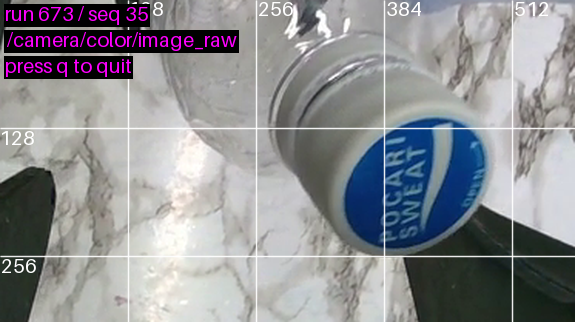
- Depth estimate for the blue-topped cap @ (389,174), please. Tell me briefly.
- 9.2 cm.
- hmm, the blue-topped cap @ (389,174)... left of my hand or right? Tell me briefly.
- Right.
